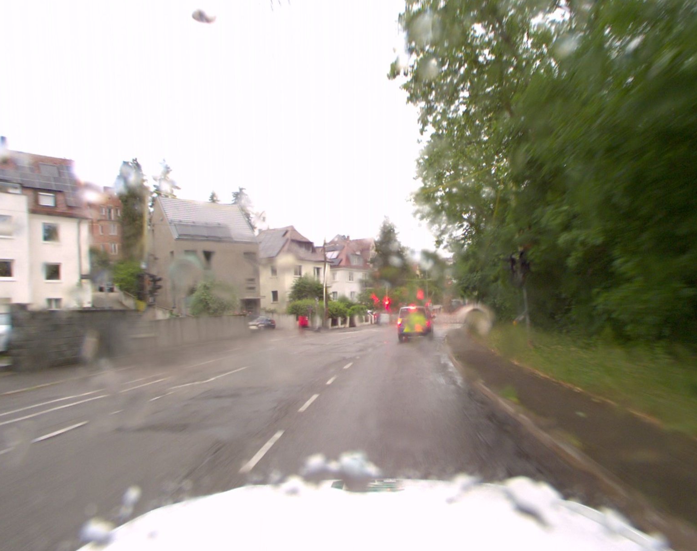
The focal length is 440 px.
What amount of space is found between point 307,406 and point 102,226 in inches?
2845

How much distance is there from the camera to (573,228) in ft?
29.9

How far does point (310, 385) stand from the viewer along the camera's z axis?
375 inches

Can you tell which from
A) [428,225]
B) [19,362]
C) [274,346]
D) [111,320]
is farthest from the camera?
[428,225]

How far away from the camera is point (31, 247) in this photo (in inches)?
1344

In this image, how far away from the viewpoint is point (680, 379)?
578cm

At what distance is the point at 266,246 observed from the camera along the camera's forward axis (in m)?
56.0

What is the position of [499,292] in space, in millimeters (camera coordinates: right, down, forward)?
(6611, 745, 18920)

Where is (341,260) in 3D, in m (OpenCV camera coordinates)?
(-0.91, -2.30, 70.59)

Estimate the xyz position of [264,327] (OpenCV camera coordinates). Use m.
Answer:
(-6.71, 4.19, 35.60)

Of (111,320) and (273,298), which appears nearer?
(111,320)

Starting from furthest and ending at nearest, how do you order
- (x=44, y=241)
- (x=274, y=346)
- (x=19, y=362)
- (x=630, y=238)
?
(x=44, y=241)
(x=274, y=346)
(x=19, y=362)
(x=630, y=238)

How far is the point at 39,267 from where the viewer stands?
113 feet

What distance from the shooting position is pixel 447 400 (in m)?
7.42

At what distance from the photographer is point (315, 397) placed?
799cm

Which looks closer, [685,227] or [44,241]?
[685,227]

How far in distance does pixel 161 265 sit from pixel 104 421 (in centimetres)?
3733

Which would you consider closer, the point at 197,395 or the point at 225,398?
the point at 225,398

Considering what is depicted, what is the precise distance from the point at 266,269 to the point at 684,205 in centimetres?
4982

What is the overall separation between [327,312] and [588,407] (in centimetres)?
3585

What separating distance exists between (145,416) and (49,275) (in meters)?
39.1

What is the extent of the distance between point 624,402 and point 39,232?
3983 centimetres

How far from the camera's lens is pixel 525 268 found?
1285 centimetres
